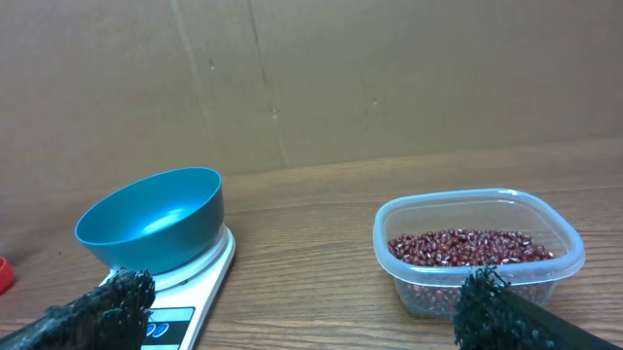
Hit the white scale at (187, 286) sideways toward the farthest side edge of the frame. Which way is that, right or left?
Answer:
right
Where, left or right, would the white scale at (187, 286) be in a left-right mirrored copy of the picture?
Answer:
right
